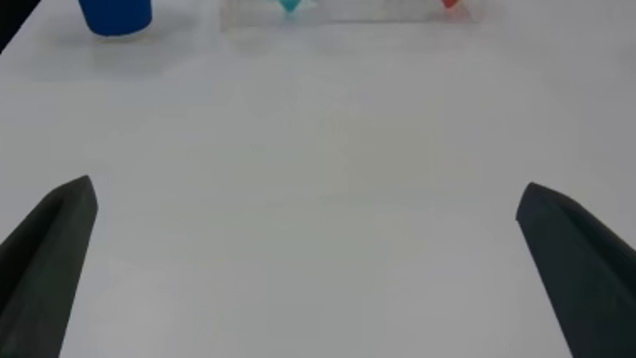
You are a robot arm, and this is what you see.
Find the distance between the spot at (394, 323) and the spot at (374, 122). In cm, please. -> 17.0cm
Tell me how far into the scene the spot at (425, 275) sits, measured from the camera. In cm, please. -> 29.0cm
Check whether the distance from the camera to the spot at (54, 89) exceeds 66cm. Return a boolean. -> False
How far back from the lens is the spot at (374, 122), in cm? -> 39.4cm
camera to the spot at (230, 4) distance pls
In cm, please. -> 53.5cm
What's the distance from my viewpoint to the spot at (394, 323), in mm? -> 265mm
